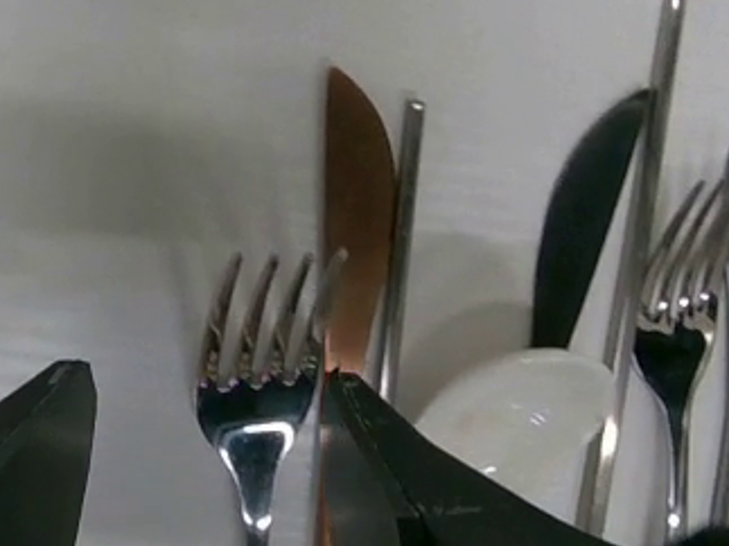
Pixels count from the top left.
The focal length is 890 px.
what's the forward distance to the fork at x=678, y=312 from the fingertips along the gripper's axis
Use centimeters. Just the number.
4.4
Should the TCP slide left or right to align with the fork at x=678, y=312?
right
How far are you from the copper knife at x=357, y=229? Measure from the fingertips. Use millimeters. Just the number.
51
